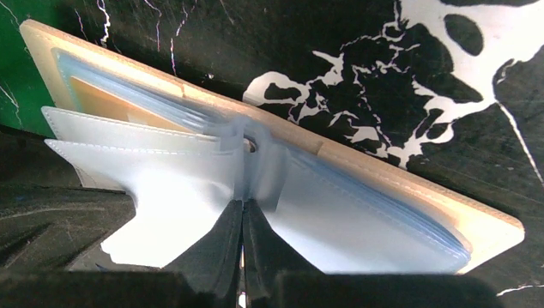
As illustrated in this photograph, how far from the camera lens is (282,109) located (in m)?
0.106

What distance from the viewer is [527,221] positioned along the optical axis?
10.2 centimetres

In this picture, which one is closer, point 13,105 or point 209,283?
point 209,283

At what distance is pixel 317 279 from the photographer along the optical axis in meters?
0.033

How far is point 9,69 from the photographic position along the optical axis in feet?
0.494

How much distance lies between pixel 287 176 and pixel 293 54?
0.039 m

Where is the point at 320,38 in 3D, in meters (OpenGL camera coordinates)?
(0.011, 0.026, -0.086)

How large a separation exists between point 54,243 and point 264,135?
8.2 centimetres

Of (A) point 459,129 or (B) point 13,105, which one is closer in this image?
(A) point 459,129

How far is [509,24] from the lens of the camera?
0.070m

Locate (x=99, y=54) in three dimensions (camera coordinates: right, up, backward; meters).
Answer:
(-0.053, 0.030, -0.110)

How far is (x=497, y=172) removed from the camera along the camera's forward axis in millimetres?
94

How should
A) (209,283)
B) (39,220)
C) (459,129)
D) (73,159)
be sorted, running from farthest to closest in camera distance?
(73,159) > (39,220) > (459,129) > (209,283)

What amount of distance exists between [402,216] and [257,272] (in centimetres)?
4.9

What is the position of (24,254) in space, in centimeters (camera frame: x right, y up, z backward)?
(-7.9, -3.2, -11.2)

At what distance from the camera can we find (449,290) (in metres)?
0.033

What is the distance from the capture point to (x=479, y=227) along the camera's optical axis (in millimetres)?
103

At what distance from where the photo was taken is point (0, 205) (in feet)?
0.312

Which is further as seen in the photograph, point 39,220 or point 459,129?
point 39,220

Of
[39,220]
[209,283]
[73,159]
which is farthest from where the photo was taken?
[73,159]

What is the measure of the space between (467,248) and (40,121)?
185 millimetres

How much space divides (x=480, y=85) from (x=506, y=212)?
0.137ft

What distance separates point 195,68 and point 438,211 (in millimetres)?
79
